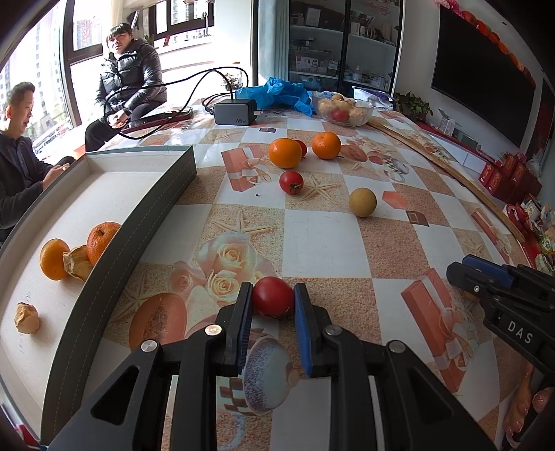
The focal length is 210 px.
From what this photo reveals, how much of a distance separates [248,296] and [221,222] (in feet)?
0.261

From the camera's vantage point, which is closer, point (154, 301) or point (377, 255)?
point (154, 301)

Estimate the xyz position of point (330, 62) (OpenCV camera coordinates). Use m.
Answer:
(0.481, -1.437, 1.276)

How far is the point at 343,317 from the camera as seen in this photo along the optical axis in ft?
0.390

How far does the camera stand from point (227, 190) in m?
0.195

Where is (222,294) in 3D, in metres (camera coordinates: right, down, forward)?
(-0.031, 0.035, 0.127)

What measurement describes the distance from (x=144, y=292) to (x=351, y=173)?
23.3 cm

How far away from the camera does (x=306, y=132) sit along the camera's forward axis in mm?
303

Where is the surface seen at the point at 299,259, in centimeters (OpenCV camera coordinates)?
(1.9, 1.6, 14.6)

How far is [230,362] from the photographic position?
0.211ft

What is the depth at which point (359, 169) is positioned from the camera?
0.770ft

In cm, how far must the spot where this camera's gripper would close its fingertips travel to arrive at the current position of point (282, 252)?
3.2

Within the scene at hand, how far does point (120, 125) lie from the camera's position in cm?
91.8

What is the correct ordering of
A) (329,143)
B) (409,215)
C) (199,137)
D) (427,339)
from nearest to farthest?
1. (427,339)
2. (409,215)
3. (329,143)
4. (199,137)

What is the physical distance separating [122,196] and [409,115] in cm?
227.4

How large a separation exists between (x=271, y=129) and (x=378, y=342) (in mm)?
314

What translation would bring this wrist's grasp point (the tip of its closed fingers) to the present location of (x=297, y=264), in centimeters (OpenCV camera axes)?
(1.8, -1.6, 1.3)

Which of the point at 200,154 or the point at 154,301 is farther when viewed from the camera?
the point at 200,154

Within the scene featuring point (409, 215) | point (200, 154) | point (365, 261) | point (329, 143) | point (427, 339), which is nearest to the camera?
point (427, 339)

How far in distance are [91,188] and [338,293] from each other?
1.014 ft

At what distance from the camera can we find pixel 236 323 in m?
0.083

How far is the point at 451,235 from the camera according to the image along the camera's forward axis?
0.553 ft

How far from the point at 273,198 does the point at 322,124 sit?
246mm

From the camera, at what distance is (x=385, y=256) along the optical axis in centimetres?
15.0

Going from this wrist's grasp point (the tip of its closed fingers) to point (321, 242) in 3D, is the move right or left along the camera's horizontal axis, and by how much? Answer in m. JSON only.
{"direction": "right", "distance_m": 0.037}

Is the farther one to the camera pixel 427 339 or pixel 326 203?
pixel 326 203

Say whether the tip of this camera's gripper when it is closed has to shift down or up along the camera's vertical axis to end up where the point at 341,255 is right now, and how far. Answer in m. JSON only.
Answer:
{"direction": "up", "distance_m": 0.021}
